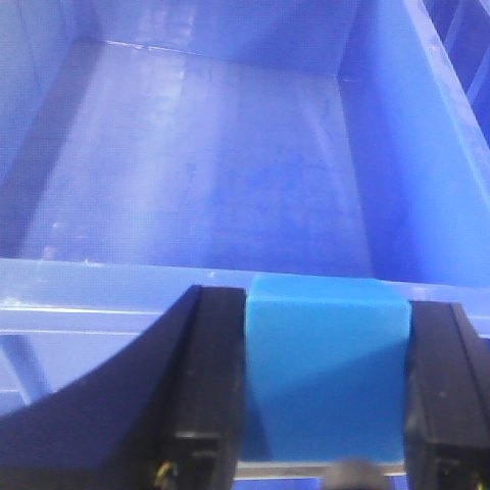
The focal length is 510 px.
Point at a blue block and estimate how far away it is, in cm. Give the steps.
Position in the image: (328, 337)
Endpoints: (326, 460), (328, 277)
Span in pixels = √((328 − 326)² + (460 − 277)²) = 183 px
Real span ≈ 3.9 cm
Distance = focal length × real span ÷ span in pixels = 510 × 3.9 ÷ 183 = 10.9 cm
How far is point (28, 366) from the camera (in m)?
0.244
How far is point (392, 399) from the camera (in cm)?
10.4
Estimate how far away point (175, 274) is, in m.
0.200
